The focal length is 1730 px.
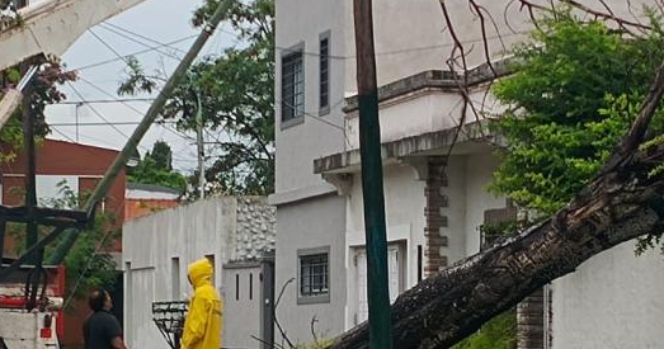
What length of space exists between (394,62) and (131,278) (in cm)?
1738

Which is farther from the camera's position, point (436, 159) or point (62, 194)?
point (62, 194)

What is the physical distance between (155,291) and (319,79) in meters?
13.0

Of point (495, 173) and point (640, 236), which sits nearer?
point (640, 236)

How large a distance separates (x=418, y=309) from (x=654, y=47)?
5144 mm

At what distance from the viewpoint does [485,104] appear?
894 inches

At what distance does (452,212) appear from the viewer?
23.9 meters

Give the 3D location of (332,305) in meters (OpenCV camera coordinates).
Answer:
(0.00, 2.11, 28.09)

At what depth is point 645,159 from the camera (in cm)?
1617

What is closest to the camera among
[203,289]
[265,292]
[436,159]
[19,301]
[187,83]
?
[19,301]

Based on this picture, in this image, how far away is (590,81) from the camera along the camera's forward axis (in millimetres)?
20054

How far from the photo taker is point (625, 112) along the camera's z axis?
19.3m

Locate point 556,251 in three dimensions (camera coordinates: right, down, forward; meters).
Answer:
(2.11, 0.73, 16.29)

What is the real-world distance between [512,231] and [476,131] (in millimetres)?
3638

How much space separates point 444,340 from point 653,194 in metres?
2.46

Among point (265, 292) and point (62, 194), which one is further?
point (62, 194)

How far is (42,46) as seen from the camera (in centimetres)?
1895

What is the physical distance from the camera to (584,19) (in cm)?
2333

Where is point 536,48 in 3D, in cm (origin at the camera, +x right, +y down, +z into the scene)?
(248, -152, 2095)

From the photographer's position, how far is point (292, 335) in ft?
98.7

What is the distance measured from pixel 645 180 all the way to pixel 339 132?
11835 mm

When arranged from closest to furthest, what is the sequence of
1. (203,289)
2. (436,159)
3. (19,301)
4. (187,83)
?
1. (19,301)
2. (203,289)
3. (436,159)
4. (187,83)

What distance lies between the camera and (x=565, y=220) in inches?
642
